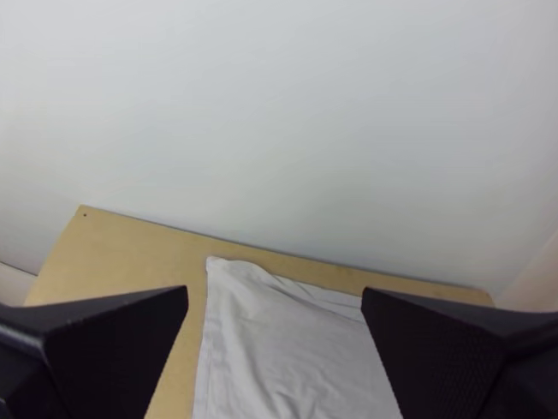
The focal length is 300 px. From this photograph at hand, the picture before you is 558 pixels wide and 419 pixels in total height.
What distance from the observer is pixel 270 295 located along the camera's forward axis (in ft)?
1.749

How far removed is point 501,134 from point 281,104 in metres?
0.483

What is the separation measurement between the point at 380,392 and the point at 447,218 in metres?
0.430

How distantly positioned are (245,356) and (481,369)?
0.435m

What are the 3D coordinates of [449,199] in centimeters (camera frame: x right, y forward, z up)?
(39.1, 59.9, 2.6)

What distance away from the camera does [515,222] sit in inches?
26.63

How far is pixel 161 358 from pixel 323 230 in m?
0.563

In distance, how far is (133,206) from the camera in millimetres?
544

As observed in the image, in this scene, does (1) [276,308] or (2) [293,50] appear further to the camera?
(1) [276,308]

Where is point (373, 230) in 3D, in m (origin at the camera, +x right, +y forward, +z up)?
(0.211, 0.639, -0.047)

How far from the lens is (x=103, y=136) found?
0.444m

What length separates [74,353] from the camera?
0.043m

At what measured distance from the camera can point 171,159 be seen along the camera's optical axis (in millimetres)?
491

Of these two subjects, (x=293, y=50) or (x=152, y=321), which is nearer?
(x=152, y=321)

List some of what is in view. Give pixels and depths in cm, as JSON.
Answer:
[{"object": "shirt", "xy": [269, 352], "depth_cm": 44.0}]

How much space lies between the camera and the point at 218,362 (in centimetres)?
39.8

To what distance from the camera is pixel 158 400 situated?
0.315 meters
